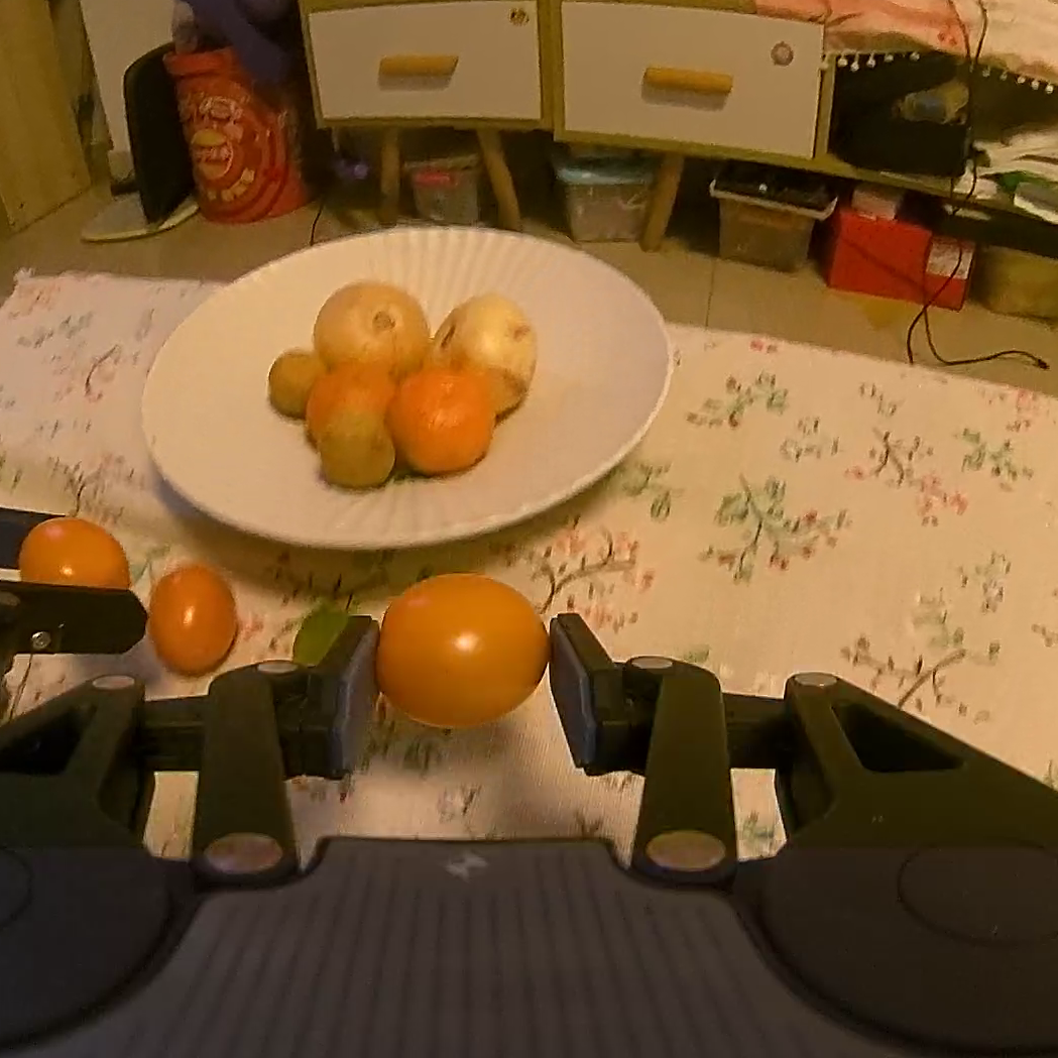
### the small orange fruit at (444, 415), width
0.037 metres.

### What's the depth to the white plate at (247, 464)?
0.269 metres.

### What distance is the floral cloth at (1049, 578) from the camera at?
0.218 metres.

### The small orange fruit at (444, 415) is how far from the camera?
0.261 metres.

